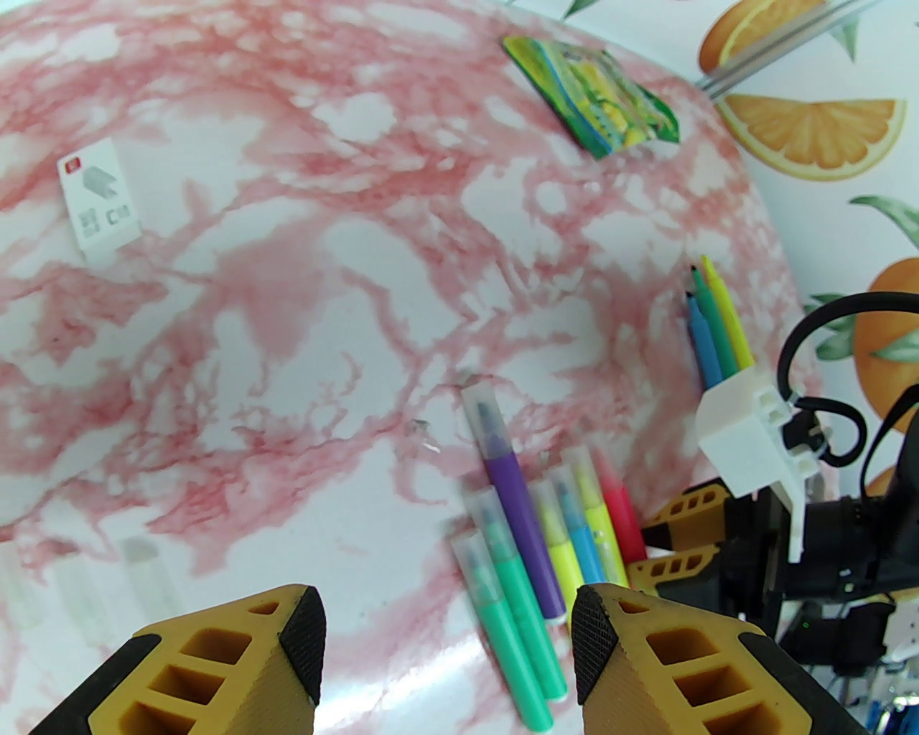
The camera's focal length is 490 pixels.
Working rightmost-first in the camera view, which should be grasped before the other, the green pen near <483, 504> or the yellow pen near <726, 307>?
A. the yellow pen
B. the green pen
A
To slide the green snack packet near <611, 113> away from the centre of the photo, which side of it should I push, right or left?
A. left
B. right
A
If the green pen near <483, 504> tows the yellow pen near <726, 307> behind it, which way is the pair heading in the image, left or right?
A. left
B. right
A
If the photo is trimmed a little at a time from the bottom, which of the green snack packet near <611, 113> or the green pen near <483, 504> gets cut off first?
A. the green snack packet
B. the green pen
B
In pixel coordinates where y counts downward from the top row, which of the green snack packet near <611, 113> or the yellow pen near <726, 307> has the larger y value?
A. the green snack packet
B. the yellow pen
B
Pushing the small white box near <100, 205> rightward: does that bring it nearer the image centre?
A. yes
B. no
A
